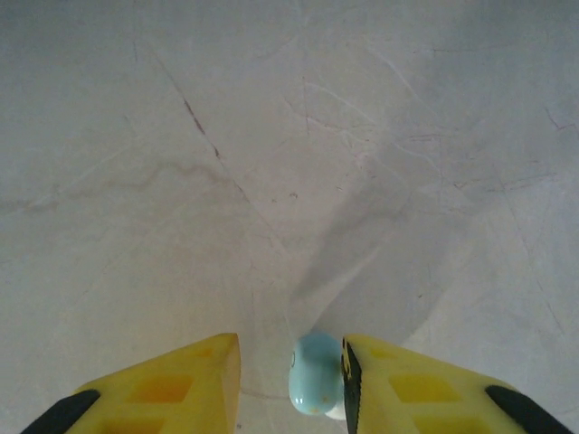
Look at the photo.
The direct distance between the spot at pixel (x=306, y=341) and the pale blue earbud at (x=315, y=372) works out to 1cm.
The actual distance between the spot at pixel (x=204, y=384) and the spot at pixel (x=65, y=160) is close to 7cm.
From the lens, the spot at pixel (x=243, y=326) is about 10cm away.
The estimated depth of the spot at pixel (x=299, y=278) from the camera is 10cm.
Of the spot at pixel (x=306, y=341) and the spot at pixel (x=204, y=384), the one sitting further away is the spot at pixel (x=306, y=341).
